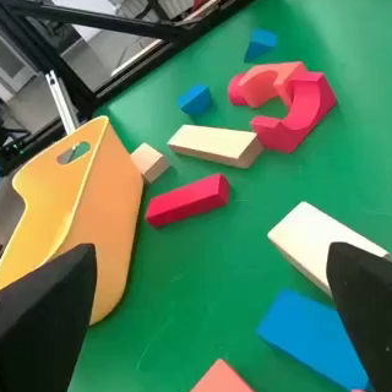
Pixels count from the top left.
What's the distance from my viewpoint to the point at x=51, y=331? Round it.

3 inches

What's the distance to the red arch located at x=307, y=106 from the camera position? Round it.

12 inches

Need depth of the red bar located at x=186, y=199 from the camera. Round it.

13 inches

From the viewpoint of this shot, is the blue block located at x=310, y=333 under 20 inches away? Yes or no?

yes

